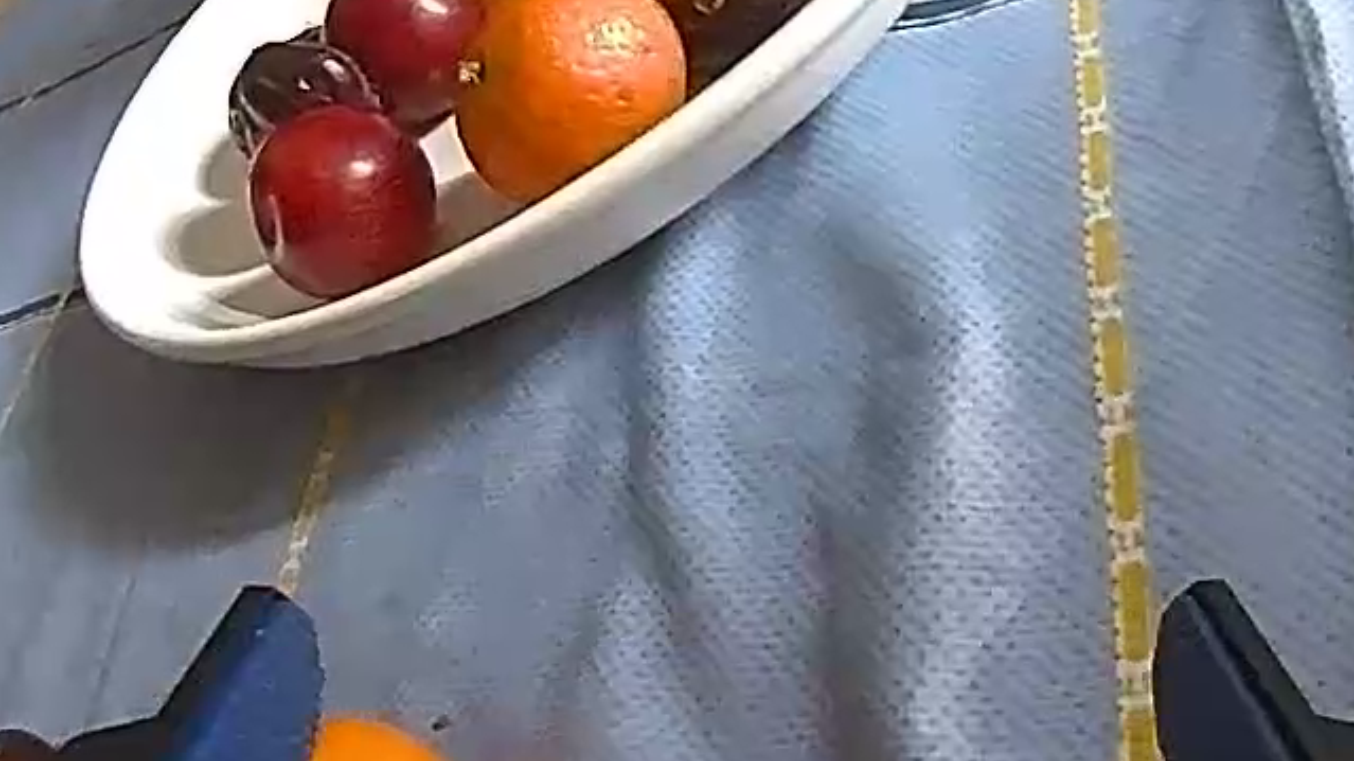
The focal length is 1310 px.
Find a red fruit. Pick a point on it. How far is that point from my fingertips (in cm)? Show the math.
Where the fingertips would meet: pixel (753, 620), depth ≈ 12.9 cm
Red fruit: pixel (337, 179), depth ≈ 24.6 cm
Forward = object depth - fingertip depth = 24.6 - 12.9 = 11.7 cm
Right of the fingertips ≈ -8.0 cm
Down from the fingertips ≈ -5.2 cm
Distance = √(forward² + right² + down²) = √(11.7² + (-8.0)² + (-5.2)²) = 15.1 cm
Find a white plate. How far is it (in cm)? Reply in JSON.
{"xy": [174, 263], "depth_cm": 30.4}
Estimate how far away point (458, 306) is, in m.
0.224
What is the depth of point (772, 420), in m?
0.207
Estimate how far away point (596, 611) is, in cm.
19.7
